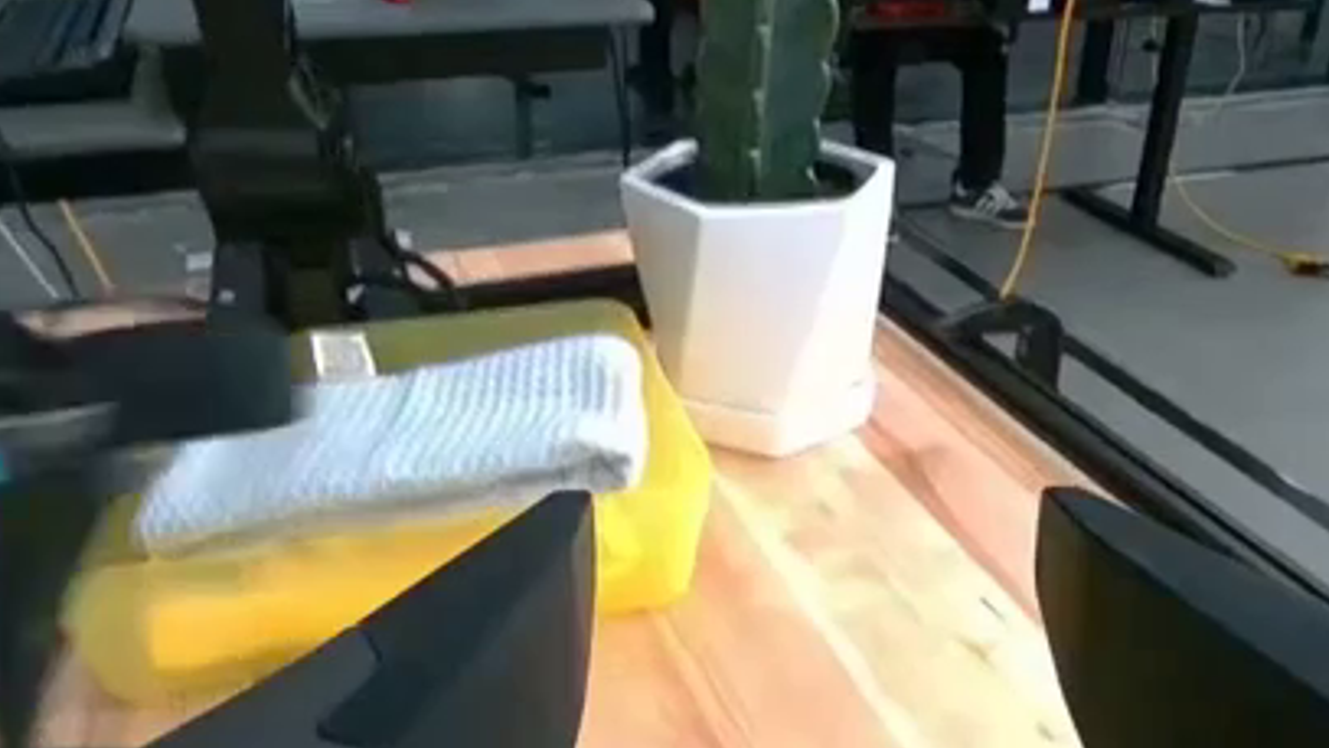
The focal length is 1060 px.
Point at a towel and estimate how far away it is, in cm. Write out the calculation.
Position in the image: (442, 442)
Edges: (154, 485), (640, 405)
Size in pixels = √((640 - 154)² + (485 - 405)²) = 493 px
Physical size ≈ 19.4 cm
Depth = focal length · physical size / size in pixels = 1060 · 19.4 / 493 = 41.7 cm
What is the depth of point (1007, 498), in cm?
54.9
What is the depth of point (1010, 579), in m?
0.489
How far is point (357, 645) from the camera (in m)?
0.071
